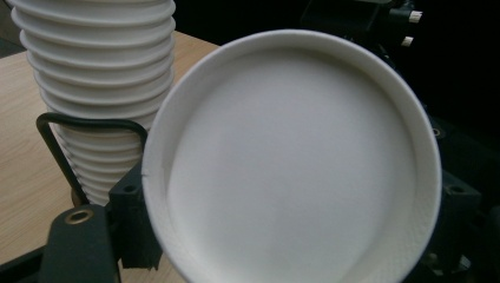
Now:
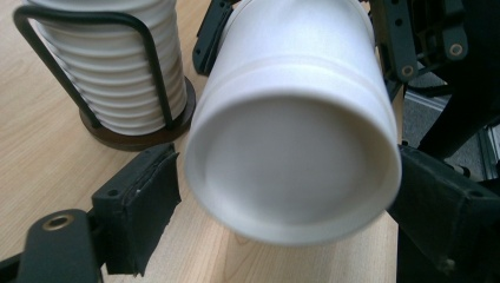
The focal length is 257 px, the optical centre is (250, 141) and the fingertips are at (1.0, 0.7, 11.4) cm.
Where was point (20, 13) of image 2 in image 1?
[44, 118]
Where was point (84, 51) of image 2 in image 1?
[88, 145]
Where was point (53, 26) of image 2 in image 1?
[67, 127]
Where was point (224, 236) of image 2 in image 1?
out of view
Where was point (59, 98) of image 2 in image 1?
[54, 176]
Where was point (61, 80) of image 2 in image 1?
[62, 167]
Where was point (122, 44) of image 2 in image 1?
[121, 141]
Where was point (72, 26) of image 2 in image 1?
[83, 128]
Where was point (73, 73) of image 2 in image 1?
[74, 161]
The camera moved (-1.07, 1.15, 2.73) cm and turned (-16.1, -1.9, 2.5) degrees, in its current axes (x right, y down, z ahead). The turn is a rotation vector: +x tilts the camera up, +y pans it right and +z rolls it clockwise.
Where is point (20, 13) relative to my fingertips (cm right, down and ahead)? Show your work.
Match in image 1: (44, 118)
Lens distortion: small
Without the rotation = (44, 118) rotated by (16.1, 1.9, -2.5) degrees = (43, 52)
Parallax in y = 52 - 13 = 39 px
Pixels from centre = 52 - 141 = -89 px
Depth = (focal length * move down - pixels from centre * move ahead) / parallax = (257 * 1.15 - (-89) * 2.73) / 39 = (295.55 - (-242.97)) / 39 = 538.52 / 39 = 13.8 cm
Right of the camera = (x - centre x) * depth / focal length = (20 - 250) * 13.8 / 257 = -12.4 cm
Down from the camera = (y - centre y) * depth / focal length = (13 - 141) * 13.8 / 257 = -6.9 cm
From the fingertips = (right, down, depth) - fingertips = (-12.4, -6.9, 13.8) - (1.0, 0.7, 11.4) = (-13.4, -7.6, 2.4) cm
Between the fingers? no
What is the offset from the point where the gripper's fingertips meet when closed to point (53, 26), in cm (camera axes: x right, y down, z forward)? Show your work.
Match in image 1: (67, 127)
Lens distortion: small
Without the rotation = (67, 127) rotated by (16.1, 1.9, -2.5) degrees = (69, 61)
Parallax in y = 61 - 26 = 35 px
Pixels from centre = 61 - 141 = -80 px
Depth = (focal length * move down - pixels from centre * move ahead) / parallax = (257 * 1.15 - (-80) * 2.73) / 35 = (295.55 - (-218.4)) / 35 = 513.95 / 35 = 14.7 cm
Right of the camera ~ -11.4 cm
Down from the camera ~ -6.7 cm
From the fingertips = (right, down, depth) - fingertips = (-11.4, -6.7, 14.7) - (1.0, 0.7, 11.4) = (-12.4, -7.4, 3.3) cm
Between the fingers? no
